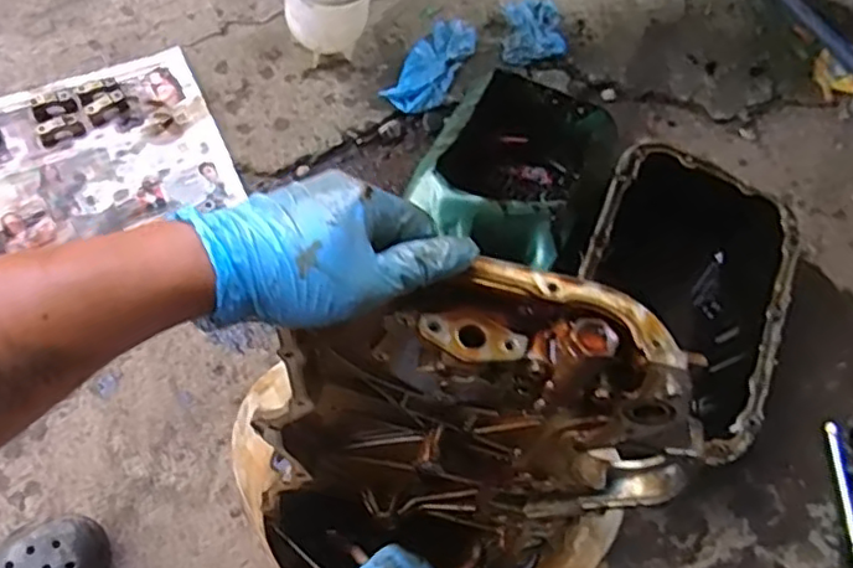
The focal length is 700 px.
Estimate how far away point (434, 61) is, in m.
0.954
